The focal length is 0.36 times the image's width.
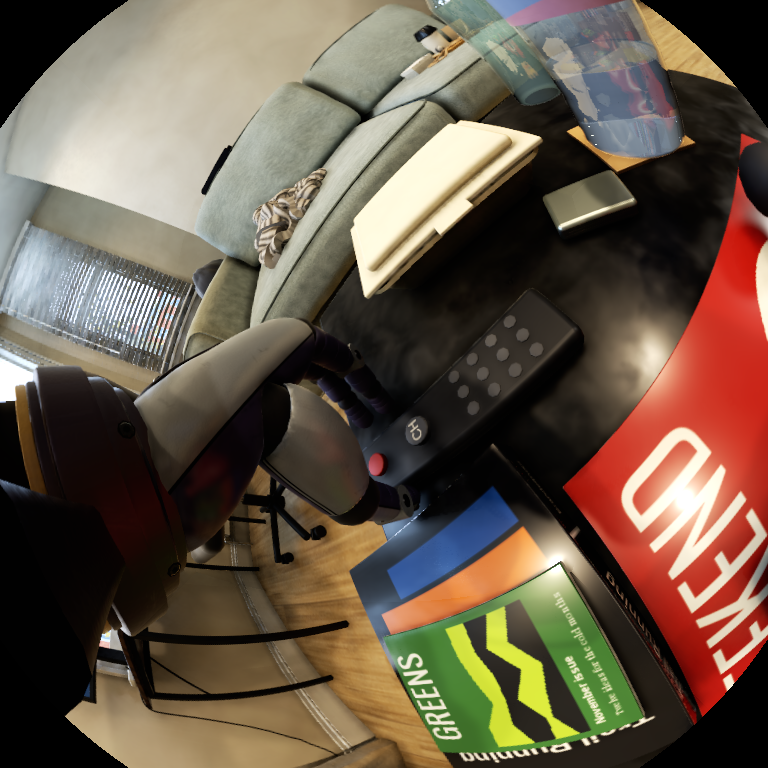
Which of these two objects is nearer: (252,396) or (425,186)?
(252,396)

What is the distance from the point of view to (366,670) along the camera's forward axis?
593 mm

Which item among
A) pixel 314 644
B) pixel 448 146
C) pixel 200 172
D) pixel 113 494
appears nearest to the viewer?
pixel 113 494

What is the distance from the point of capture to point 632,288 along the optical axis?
9.8 centimetres

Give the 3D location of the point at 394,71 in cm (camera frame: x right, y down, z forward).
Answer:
(4.5, -133.5, 63.8)

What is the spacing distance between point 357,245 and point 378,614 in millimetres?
307

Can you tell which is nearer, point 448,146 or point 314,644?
point 448,146

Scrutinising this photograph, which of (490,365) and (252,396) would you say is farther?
(490,365)

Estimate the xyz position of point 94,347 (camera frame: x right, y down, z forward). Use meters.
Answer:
(-2.343, -0.295, 1.355)

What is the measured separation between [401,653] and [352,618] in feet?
3.010

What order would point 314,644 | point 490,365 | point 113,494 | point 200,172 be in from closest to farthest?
point 113,494, point 490,365, point 314,644, point 200,172

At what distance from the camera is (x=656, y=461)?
0.073 metres

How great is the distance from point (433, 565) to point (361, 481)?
73 mm

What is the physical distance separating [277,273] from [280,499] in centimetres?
95.7

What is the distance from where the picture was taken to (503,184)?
14.6 centimetres

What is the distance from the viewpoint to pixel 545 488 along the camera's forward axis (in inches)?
4.40

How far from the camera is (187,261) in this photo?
1835 mm

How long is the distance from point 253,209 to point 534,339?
1302 mm

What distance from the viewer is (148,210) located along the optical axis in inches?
40.70

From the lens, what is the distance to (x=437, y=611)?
110 millimetres

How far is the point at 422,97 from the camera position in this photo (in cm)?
47.0

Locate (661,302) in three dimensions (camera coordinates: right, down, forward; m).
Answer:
(0.139, -0.041, 0.085)

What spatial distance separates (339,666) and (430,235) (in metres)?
1.329
